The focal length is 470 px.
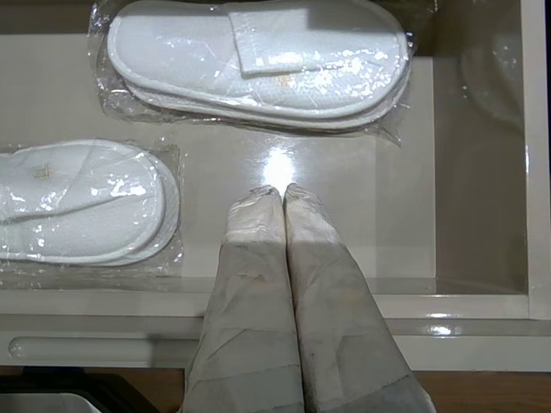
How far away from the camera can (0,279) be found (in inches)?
15.11

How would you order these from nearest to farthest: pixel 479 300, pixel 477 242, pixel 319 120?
pixel 479 300
pixel 477 242
pixel 319 120

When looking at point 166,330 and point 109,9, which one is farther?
point 109,9

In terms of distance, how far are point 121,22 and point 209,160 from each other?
0.142m

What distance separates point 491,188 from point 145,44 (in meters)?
0.304

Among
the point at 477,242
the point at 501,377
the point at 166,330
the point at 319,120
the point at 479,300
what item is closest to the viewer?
the point at 166,330

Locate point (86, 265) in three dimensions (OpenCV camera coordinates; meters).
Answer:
(-0.163, 0.051, 0.389)

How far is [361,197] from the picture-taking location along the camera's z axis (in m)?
0.437

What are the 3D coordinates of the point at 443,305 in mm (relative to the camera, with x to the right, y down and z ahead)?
(101, 60, 289)

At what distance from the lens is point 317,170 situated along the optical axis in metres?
0.437

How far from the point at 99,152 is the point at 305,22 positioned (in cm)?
21.0

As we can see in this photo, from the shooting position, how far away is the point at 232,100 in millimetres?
410

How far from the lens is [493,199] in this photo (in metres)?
0.342

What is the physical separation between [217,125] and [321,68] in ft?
0.347

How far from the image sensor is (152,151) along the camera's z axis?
43.0 centimetres

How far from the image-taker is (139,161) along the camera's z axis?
0.400 metres

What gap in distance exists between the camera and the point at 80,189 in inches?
15.28

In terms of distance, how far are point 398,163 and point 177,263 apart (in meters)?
0.222

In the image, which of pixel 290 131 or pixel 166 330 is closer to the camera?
pixel 166 330

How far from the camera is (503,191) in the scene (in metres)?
0.329

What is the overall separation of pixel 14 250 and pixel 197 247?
15.7 centimetres

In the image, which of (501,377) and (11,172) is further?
(501,377)

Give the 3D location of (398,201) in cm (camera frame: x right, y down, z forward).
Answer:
(11.2, -0.4, 43.9)
